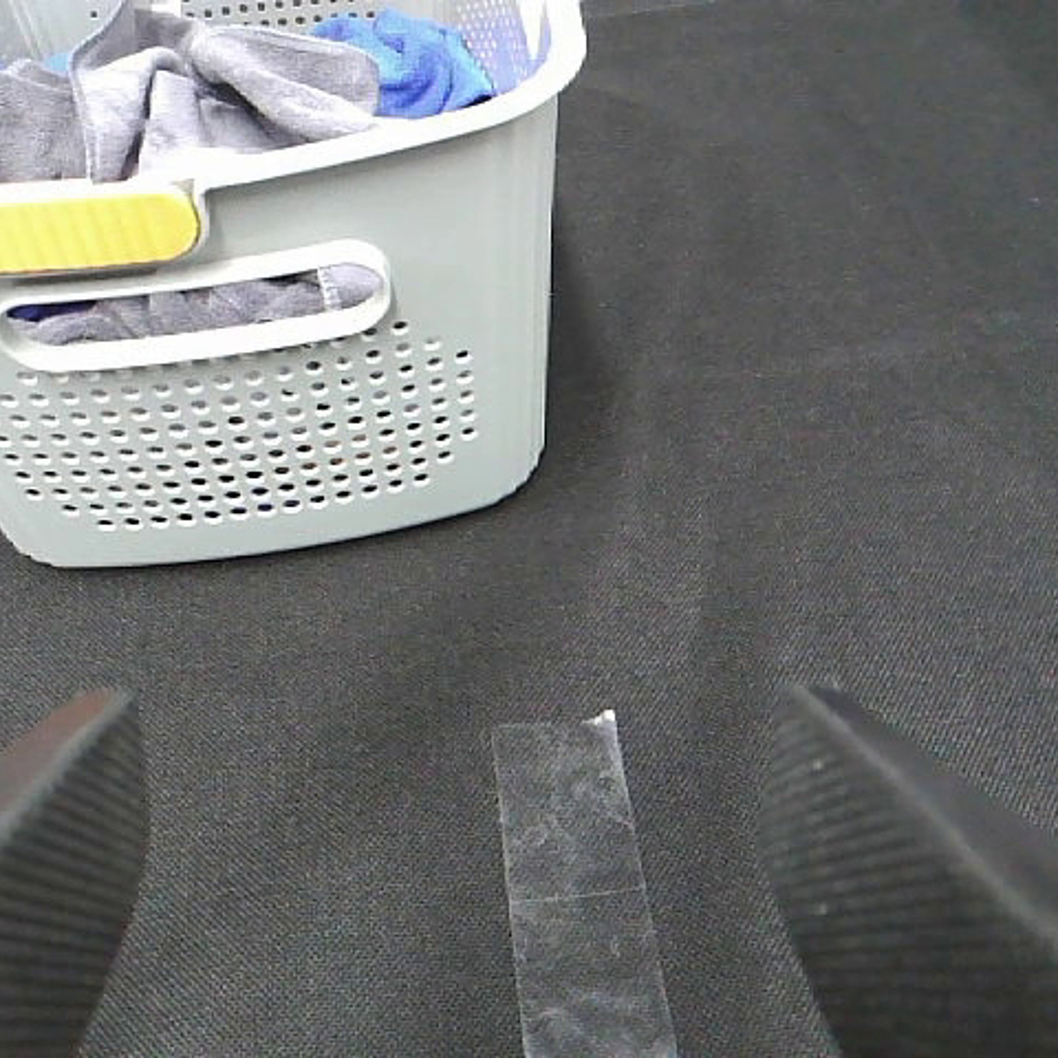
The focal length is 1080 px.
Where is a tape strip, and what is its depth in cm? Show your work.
Position in the image: (578, 880)
Edges: (507, 900), (645, 883)
Apparent span = √((645 − 507)² + (900 − 883)²) = 139 px
Physical span ≈ 4.4 cm
Depth = focal length × physical span / apparent span = 1080 × 4.4 / 139 = 34.2 cm
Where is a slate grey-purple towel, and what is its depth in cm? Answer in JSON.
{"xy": [173, 100], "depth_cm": 47.0}
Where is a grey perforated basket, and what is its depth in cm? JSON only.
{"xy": [256, 422], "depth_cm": 37.9}
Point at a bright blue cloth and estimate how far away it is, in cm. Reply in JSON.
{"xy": [422, 56], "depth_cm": 54.0}
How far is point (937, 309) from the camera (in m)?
0.505
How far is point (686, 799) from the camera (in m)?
0.365
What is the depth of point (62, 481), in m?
0.396
